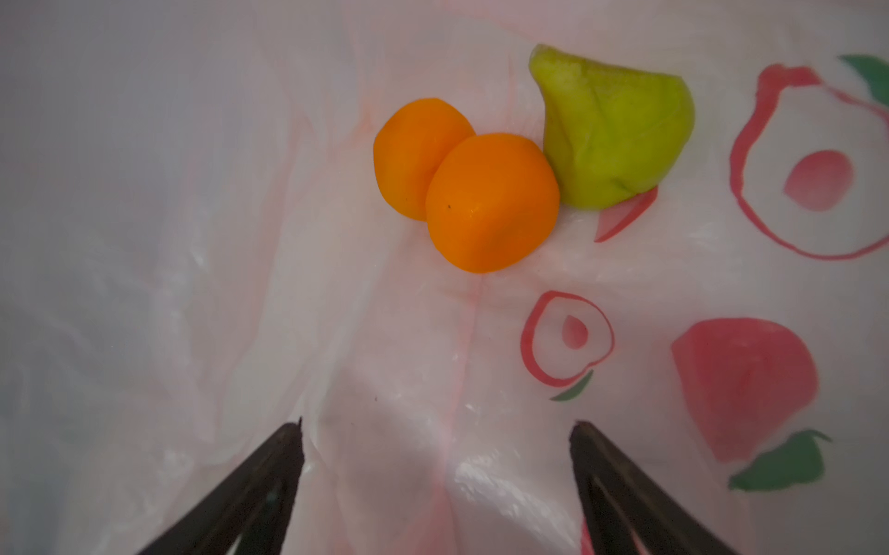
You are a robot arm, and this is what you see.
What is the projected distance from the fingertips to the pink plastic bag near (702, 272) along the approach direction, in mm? 75mm
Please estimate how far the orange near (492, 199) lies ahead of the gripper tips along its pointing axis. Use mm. 92mm
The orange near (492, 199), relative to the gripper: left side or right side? right
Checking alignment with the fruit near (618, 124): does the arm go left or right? right
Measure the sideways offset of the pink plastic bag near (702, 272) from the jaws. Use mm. 132mm right
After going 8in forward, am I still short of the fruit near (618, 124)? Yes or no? no
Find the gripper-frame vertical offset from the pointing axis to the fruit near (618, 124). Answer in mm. 78mm up
